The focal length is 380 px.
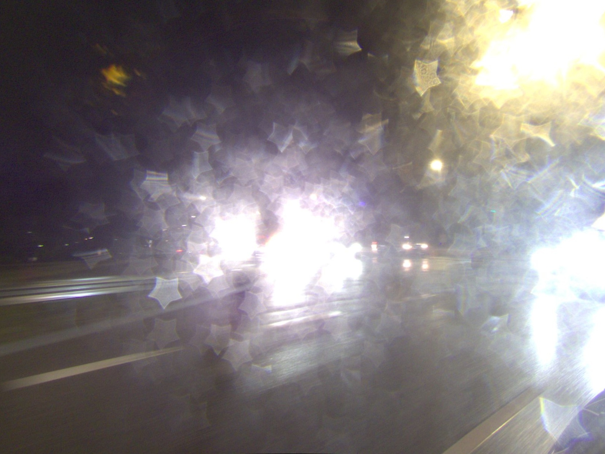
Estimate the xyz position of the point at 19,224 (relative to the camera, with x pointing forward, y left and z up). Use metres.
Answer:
(50.98, 39.13, 0.34)

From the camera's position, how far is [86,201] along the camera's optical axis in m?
64.7

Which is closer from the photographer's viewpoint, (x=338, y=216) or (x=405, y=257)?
(x=405, y=257)

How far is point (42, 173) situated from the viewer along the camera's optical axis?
206 ft

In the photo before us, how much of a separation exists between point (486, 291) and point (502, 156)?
37.9 meters

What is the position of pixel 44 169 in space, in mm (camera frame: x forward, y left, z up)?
(77750, 54480, 11711)

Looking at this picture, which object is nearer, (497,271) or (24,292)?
(24,292)

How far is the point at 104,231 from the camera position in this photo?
6061 cm

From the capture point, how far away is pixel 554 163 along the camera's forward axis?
132 feet

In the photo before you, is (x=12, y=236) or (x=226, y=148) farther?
(x=12, y=236)

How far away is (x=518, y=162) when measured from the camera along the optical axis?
4107 centimetres

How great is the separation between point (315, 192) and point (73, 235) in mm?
50393

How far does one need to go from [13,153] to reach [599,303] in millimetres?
94813

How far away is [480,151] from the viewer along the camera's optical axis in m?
46.9

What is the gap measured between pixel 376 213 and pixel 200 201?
27.5 meters

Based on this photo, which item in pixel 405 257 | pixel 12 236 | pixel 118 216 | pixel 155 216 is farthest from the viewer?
pixel 155 216

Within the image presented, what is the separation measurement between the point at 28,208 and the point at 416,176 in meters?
62.4

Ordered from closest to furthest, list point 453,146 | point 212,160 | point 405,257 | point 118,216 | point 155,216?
point 212,160 → point 405,257 → point 453,146 → point 118,216 → point 155,216

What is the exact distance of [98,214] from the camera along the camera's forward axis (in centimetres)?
6427

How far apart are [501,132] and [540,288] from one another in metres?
56.3

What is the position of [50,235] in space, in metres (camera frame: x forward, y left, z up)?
(53.51, 36.58, -1.25)

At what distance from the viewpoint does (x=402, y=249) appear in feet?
76.0

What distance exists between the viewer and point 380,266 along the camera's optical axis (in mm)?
14953
